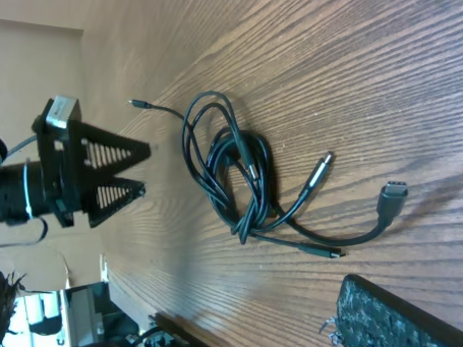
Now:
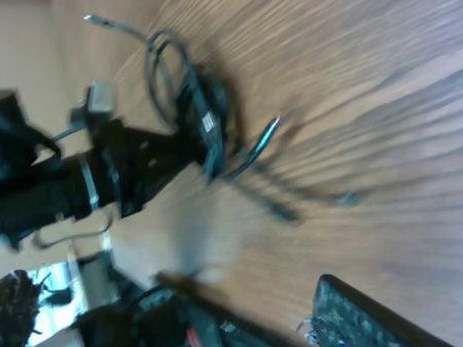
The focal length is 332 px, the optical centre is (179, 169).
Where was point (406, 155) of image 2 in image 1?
[427, 236]
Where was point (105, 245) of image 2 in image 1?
[103, 277]
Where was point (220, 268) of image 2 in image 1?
[224, 318]
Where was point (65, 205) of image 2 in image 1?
moved
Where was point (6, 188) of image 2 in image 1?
moved
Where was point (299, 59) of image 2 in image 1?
[327, 132]
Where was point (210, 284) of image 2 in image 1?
[212, 333]
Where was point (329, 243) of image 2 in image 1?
hidden
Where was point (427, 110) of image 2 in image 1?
[450, 198]
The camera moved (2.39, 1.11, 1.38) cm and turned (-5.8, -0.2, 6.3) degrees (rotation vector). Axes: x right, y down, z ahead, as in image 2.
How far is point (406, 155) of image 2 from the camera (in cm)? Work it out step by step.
In image 1: (427, 236)
Lens distortion: small
Without the rotation = (427, 236) rotated by (5.8, 0.2, -6.3) degrees = (430, 175)
Shift in x = 430 - 406 = 24 px
Pixels from centre = 430 - 179 = 251 px
Depth = (focal length * move right - pixels from centre * move ahead) / shift = (332 * 2.39 - 251 * 1.38) / 24 = (793.48 - 346.38) / 24 = 447.1 / 24 = 18.6 cm
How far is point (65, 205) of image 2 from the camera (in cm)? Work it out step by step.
In image 1: it moved, so can't triangulate
Depth ~ 29.5 cm
